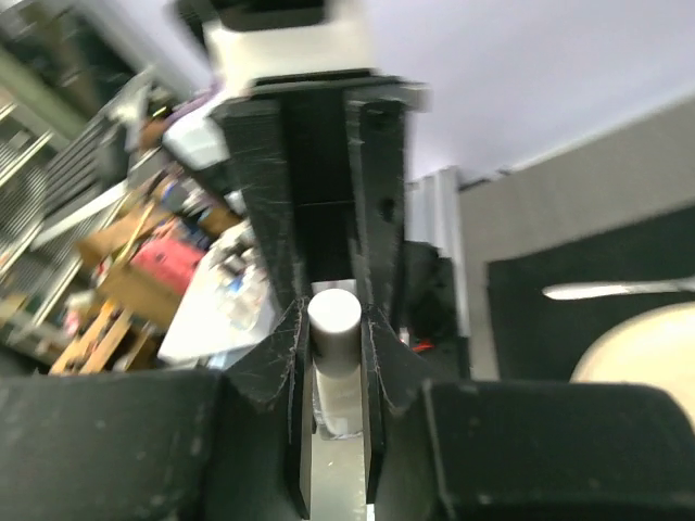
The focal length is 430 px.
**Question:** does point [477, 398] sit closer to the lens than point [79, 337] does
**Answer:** Yes

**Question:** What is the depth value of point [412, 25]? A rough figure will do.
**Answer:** 573 mm

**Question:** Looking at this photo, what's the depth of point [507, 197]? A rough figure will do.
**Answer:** 607 mm

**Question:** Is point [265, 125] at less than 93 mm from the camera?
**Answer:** No

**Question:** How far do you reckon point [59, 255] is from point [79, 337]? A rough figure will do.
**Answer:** 1253 mm

